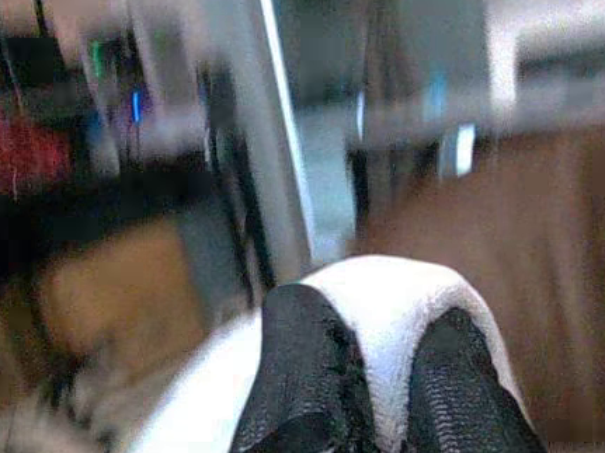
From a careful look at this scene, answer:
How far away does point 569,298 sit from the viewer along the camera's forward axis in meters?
0.58

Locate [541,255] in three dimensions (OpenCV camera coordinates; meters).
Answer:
(0.256, 0.032, 0.598)

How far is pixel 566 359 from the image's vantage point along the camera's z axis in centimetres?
58.4

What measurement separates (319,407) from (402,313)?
23 mm

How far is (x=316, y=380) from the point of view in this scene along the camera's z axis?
65mm

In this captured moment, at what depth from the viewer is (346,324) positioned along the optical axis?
7.7cm

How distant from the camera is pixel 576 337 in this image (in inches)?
22.85

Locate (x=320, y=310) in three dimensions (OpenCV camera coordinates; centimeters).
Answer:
(0.3, 1.2, 7.9)

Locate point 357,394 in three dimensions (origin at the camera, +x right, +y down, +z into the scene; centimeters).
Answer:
(0.6, 2.0, 6.5)

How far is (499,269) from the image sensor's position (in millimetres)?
602

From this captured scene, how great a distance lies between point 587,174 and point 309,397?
630 mm

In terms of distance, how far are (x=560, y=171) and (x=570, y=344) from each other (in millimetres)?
190

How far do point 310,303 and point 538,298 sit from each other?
0.57 meters

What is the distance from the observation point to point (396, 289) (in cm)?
8.7

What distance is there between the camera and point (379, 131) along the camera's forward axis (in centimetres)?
92.5

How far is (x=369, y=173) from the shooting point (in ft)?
3.39
